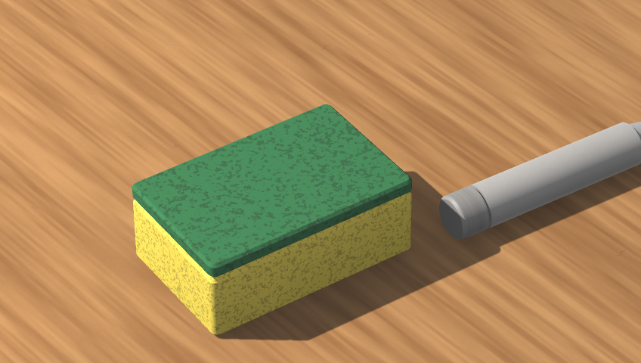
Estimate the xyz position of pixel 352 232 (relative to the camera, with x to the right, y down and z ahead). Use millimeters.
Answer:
(11, 18, 973)

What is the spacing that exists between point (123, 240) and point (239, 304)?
0.067 meters

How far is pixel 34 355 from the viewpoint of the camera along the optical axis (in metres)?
0.957

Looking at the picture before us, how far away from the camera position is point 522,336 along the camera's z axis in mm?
963

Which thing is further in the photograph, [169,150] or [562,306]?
[169,150]

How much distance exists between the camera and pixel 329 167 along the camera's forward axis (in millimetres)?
983

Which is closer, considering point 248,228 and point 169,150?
point 248,228

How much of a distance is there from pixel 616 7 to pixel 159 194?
24.3 centimetres

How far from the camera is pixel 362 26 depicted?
1.108m

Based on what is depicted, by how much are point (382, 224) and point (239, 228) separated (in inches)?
2.20

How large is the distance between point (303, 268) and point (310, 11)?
0.178 m

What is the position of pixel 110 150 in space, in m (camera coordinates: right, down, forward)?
(-0.081, -0.012, 1.046)

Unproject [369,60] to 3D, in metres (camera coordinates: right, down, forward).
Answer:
(0.020, -0.049, 1.090)

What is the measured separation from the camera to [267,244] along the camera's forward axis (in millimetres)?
951

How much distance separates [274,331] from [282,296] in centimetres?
1.3

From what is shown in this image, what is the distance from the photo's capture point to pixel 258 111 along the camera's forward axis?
1.064m

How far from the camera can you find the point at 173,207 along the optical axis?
3.169ft

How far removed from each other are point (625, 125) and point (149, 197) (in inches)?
7.37

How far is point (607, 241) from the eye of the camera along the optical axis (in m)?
1.002

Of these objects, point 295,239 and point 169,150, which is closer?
point 295,239

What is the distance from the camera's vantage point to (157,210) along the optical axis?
0.965 metres
